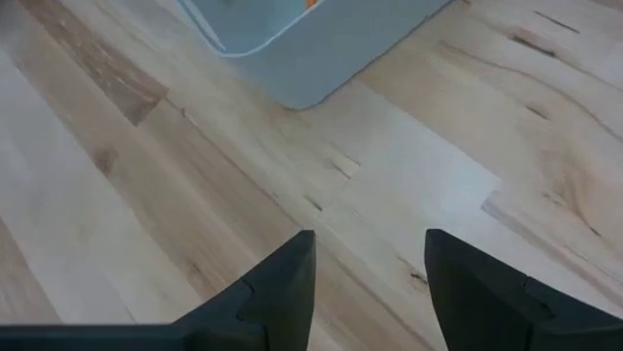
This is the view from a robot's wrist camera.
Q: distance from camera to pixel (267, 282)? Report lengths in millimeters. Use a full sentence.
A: The depth of pixel (267, 282) is 74 mm.
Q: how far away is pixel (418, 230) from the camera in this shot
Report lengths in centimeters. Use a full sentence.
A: Relative to the camera, pixel (418, 230) sits at a depth of 21.9 cm.
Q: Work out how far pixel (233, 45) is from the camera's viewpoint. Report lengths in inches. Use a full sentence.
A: Pixel (233, 45) appears at a camera distance of 11.8 in.
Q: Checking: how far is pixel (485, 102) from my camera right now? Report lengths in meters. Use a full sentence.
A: Pixel (485, 102) appears at a camera distance of 0.227 m.
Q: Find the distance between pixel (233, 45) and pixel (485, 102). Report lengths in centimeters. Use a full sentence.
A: Pixel (233, 45) and pixel (485, 102) are 18.9 cm apart.
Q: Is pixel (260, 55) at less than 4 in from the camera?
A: no
